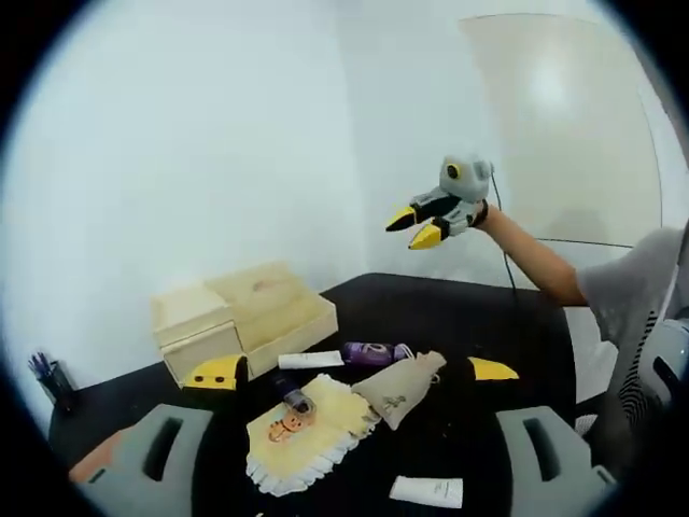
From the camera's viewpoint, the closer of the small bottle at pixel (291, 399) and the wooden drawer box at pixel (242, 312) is the small bottle.
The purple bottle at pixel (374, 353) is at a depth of 352 millimetres.
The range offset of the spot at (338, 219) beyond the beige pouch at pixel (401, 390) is 530 millimetres.
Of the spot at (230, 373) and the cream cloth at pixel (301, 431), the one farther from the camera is the cream cloth at pixel (301, 431).
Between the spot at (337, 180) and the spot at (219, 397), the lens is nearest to the spot at (219, 397).
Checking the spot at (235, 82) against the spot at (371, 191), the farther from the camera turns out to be the spot at (371, 191).
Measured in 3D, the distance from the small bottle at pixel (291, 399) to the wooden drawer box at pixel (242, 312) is 272 millimetres.
